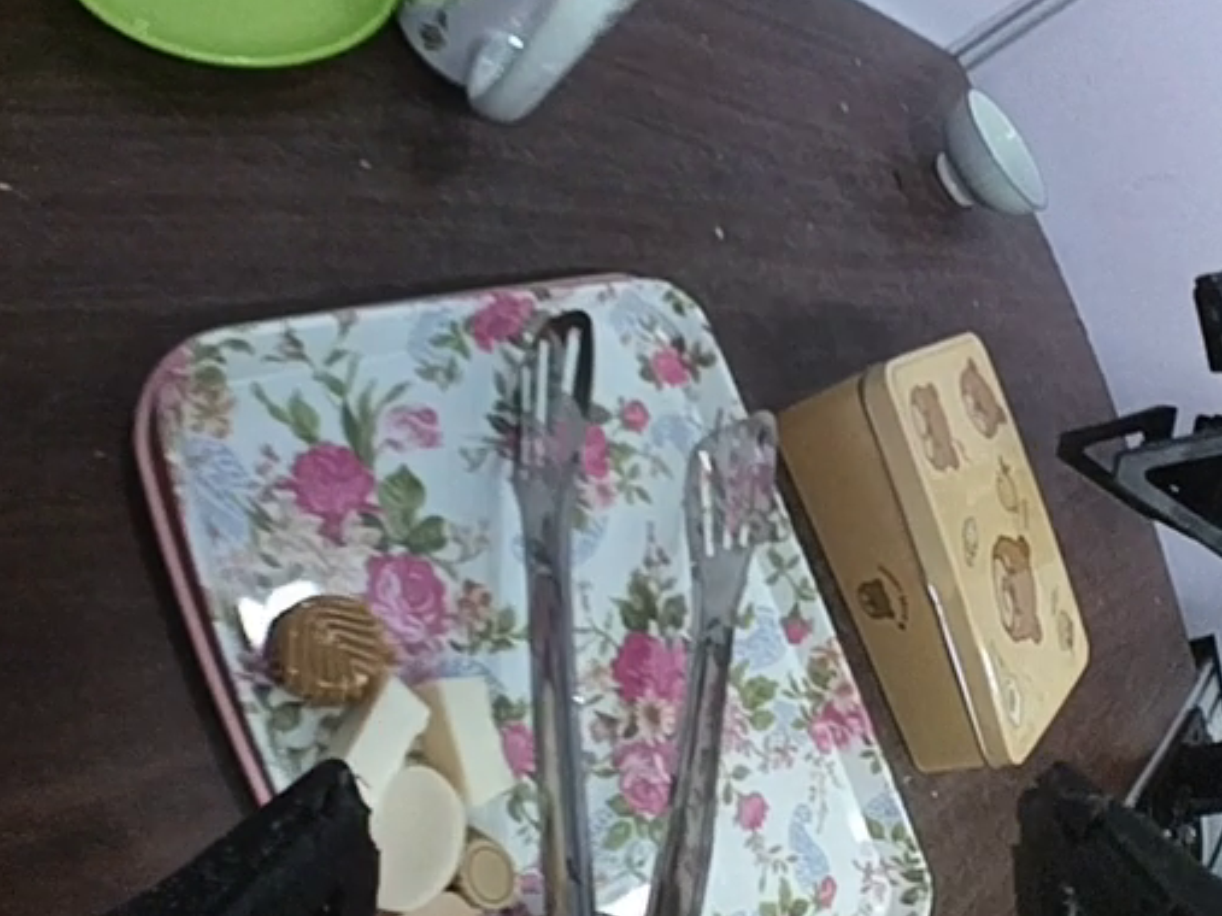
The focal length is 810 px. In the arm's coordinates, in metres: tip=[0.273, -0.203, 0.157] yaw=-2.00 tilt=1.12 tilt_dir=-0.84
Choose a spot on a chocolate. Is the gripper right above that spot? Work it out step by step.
Chocolate: pixel (415, 837)
Where the gripper would land: (352, 804)
Gap right in the image ≈ 0.012 m
Gap up in the image ≈ -0.007 m
Image right, in the arm's axes = (cos(yaw), sin(yaw)) = (cos(-2.00), sin(-2.00)) = (-0.416, -0.909)
Image up, in the arm's axes = (-sin(yaw), cos(yaw)) = (0.909, -0.416)
Move = gap right * image right + gap up * image up = 0.012 * (-0.416, -0.909) + (-0.007) * (0.909, -0.416) = (-0.011, -0.008) m
Target = tip + move = (0.273, -0.203) + (-0.011, -0.008) = (0.262, -0.211) m
Length of the move = sqrt((-0.011)^2 + (-0.008)^2) = 0.014 m
Lined up (within 0.02 m)? 0.014 < 0.02, so yes
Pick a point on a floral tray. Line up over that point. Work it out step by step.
Floral tray: pixel (415, 377)
Where the gripper would land: (352, 804)
Gap right in the image ≈ -0.004 m
Gap up in the image ≈ 0.131 m
Image right, in the arm's axes = (cos(yaw), sin(yaw)) = (cos(-2.00), sin(-2.00)) = (-0.416, -0.909)
Image up, in the arm's axes = (-sin(yaw), cos(yaw)) = (0.909, -0.416)
Move = gap right * image right + gap up * image up = -0.004 * (-0.416, -0.909) + 0.131 * (0.909, -0.416) = (0.121, -0.051) m
Target = tip + move = (0.273, -0.203) + (0.121, -0.051) = (0.394, -0.254) m
Length of the move = sqrt(0.121^2 + (-0.051)^2) = 0.131 m
Lined up before moving (within 0.02 m)? 0.131 >= 0.02, so no
